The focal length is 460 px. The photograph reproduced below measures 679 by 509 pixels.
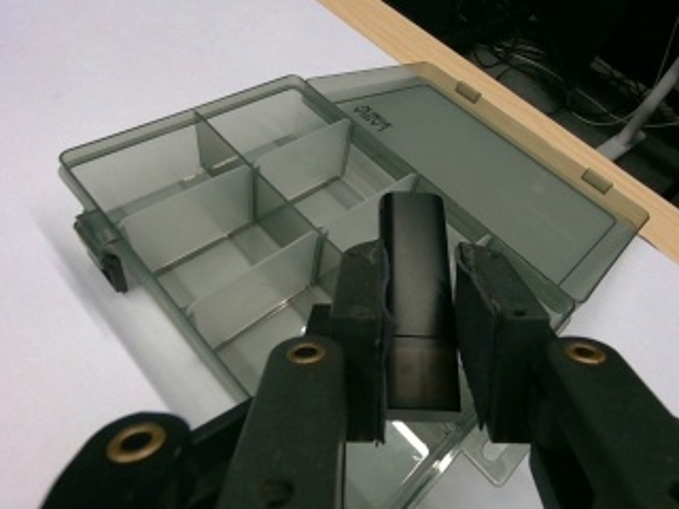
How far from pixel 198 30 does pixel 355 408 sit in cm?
35.5

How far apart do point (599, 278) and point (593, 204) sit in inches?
2.79

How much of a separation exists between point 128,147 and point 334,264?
10.9cm

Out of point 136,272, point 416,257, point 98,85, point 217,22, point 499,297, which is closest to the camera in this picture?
point 499,297

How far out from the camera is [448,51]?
0.427m

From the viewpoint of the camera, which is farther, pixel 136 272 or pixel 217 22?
pixel 217 22

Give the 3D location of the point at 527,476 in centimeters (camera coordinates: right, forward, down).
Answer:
(7.9, 18.6, 9.3)

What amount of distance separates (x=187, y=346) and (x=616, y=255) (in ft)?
0.781

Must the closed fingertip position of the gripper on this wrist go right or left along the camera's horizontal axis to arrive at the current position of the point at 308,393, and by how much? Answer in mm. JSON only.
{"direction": "left", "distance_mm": 23}

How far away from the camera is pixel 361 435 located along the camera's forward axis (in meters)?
0.075

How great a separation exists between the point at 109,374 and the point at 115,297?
3.6cm

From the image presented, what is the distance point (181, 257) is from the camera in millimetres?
228

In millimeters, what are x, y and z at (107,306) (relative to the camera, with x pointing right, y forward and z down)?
(-101, 211, 23)

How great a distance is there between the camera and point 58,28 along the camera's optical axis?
1.075 feet

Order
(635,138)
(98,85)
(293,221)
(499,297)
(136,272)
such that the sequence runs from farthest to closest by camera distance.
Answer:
(635,138), (98,85), (293,221), (136,272), (499,297)

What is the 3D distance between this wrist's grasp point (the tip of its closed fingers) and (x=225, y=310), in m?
0.099

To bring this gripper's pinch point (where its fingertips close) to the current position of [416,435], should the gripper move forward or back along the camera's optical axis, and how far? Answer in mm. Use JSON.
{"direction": "forward", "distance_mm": 79}

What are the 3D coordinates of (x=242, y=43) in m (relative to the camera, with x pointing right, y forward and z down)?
(-0.071, 0.351, -0.158)

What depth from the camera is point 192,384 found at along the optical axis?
19.5cm

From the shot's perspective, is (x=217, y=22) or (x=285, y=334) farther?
(x=217, y=22)

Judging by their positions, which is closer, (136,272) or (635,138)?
(136,272)

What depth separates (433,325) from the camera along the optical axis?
8.8cm

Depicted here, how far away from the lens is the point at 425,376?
0.083 metres

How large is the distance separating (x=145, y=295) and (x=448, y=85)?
253mm

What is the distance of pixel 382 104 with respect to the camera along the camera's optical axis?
305 mm

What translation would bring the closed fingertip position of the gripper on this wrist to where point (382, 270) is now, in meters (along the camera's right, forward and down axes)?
(-0.010, -0.021, -0.003)

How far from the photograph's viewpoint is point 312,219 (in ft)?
0.838
